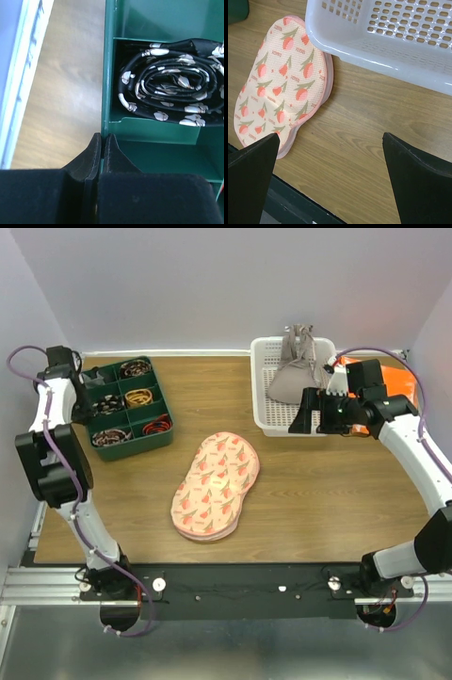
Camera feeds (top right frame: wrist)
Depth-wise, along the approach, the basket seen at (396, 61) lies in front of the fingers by 88 millimeters.
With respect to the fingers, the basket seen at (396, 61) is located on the right.
